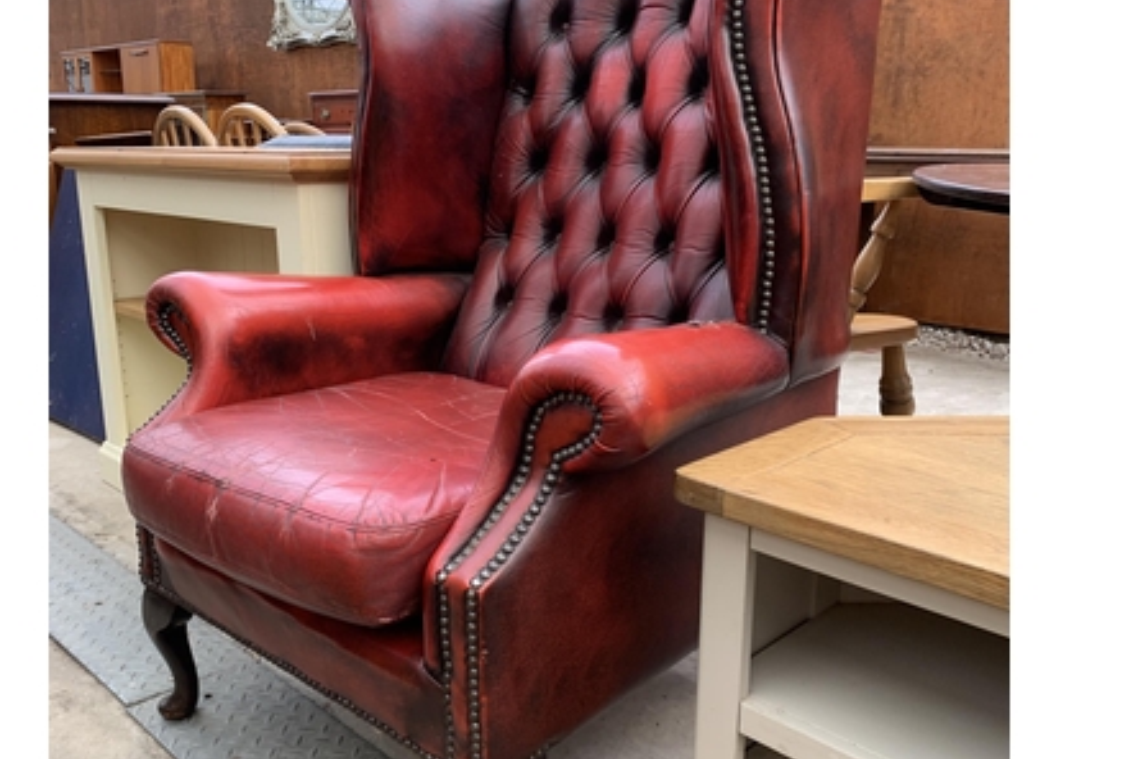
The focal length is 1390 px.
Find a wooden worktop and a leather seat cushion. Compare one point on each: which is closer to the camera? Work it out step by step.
Wooden worktop: at (877, 496), depth: about 135.7 cm
Leather seat cushion: at (319, 488), depth: about 156.8 cm
Depths: 135.7 < 156.8
Closer: wooden worktop
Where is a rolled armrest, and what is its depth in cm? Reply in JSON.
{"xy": [616, 403], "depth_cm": 141.0}
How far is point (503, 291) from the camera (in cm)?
217.8
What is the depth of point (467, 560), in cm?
146.5
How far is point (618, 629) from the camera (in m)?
1.584
